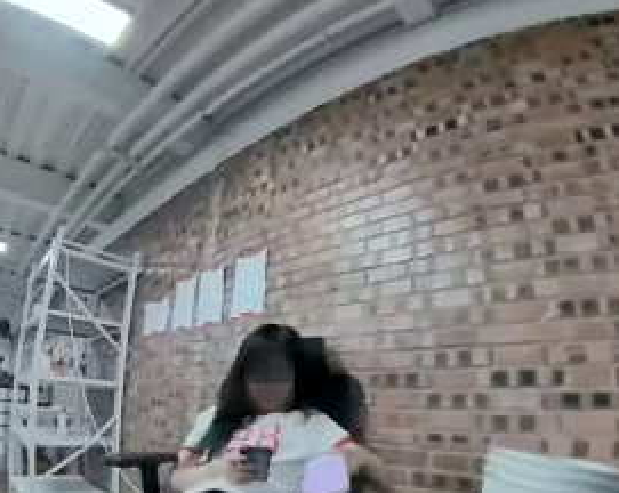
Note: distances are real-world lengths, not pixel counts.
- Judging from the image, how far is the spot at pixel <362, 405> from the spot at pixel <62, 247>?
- 6.6 ft
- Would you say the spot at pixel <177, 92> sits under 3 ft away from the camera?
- No
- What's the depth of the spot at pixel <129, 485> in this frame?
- 5.1 ft
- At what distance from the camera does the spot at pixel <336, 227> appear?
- 4.4 ft
